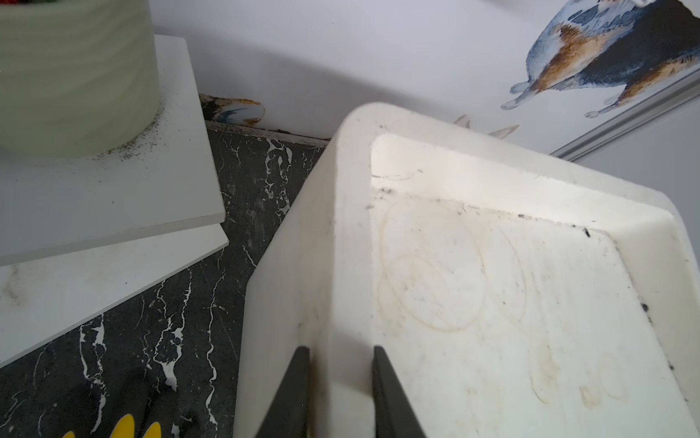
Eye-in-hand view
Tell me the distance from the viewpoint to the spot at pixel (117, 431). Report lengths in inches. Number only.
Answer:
8.6
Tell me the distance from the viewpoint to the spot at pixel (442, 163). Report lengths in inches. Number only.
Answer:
4.9
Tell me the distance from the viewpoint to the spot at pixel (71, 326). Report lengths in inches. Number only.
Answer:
9.2
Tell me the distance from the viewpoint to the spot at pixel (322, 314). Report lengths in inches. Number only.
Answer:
3.3
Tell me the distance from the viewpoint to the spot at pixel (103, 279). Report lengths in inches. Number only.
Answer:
9.9
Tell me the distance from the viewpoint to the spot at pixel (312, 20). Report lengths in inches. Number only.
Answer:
10.9
